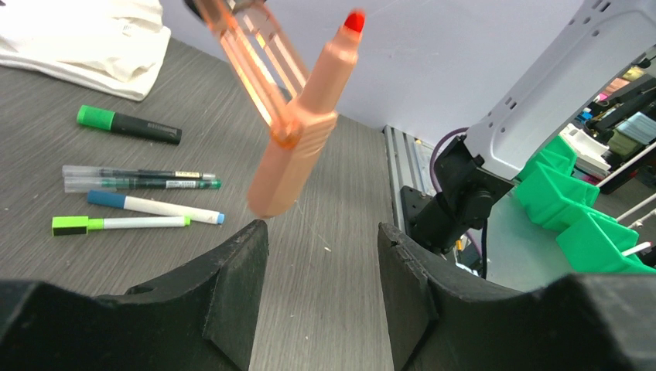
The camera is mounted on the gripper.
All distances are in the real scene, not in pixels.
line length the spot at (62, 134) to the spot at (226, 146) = 174mm
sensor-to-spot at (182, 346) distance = 60mm
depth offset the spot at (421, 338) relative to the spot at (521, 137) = -266mm
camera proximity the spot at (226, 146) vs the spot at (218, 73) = the spot at (226, 146)
